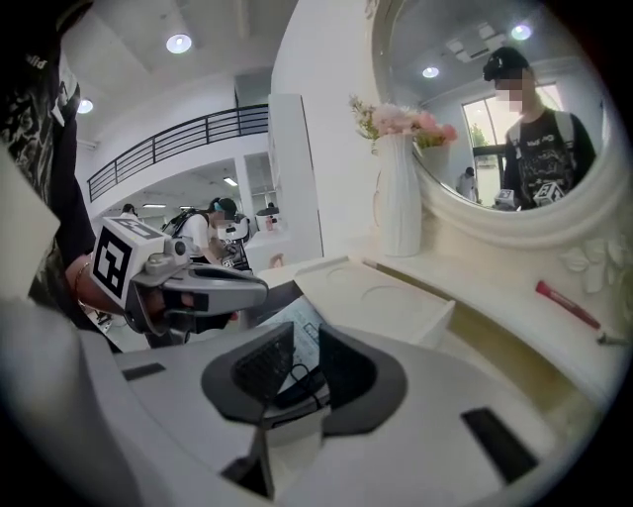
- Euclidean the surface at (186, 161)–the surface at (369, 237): 3.893 metres
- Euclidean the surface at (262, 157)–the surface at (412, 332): 3.866 metres
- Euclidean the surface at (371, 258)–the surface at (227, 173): 4.080 metres
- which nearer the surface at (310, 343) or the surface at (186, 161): the surface at (310, 343)
